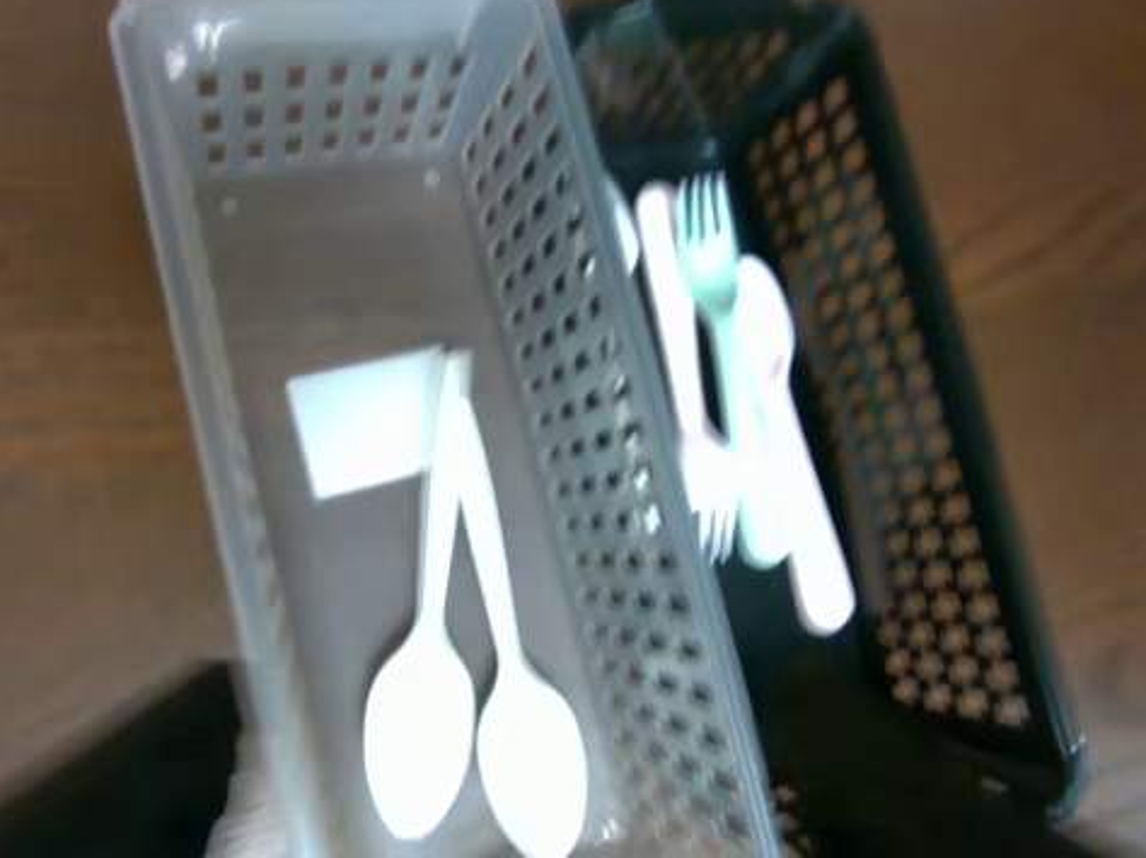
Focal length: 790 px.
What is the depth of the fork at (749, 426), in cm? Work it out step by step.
Physical size ≈ 16.2 cm
Endpoints: (697, 178), (778, 561)
Size in pixels = √((778 − 697)² + (561 − 178)²) = 391 px
Distance = focal length × physical size / size in pixels = 790 × 16.2 / 391 = 32.7 cm
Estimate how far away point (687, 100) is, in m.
0.313
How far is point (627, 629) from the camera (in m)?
0.270
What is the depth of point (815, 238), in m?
0.315
